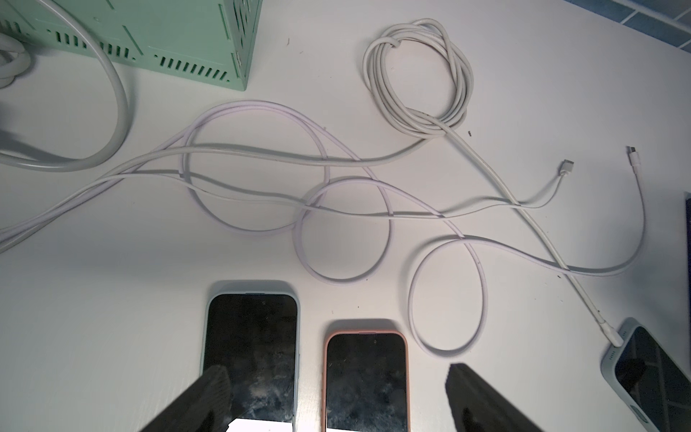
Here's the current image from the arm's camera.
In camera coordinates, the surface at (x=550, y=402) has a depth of 9.3 inches.
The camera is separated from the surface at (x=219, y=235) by 8.2 inches.
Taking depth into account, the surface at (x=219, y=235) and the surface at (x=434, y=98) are 10.4 inches apart.
